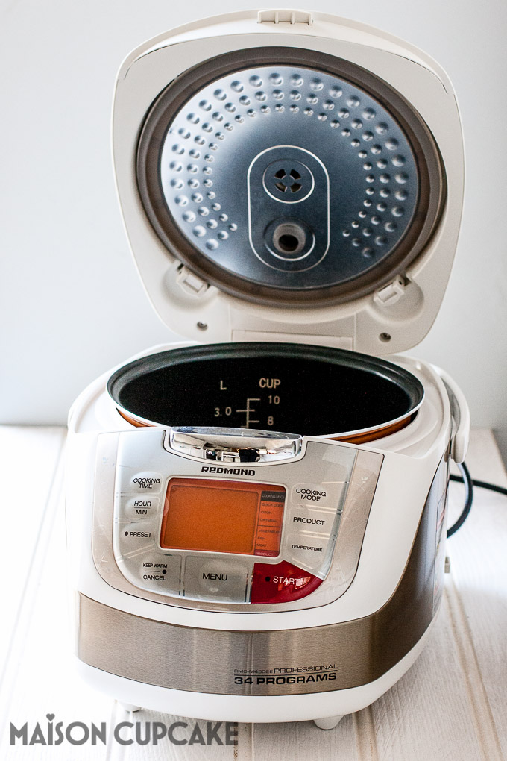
Looking at the dimpled metal inner lid at (287, 179) and the silver control panel trim at (172, 562), the camera sits closer to the silver control panel trim.
Looking at the white plastic lid at (289, 187) and the control panel at (227, 521), the camera sits closer to the control panel.
Looking at the inner cooking pot at (269, 390) and the white appliance body at (311, 495), the camera sits closer to the white appliance body.
The longest visible dimension of the control panel at (227, 521) is 15.4 centimetres.
In real life, the white appliance body at (311, 495) is about 48.7 centimetres long.
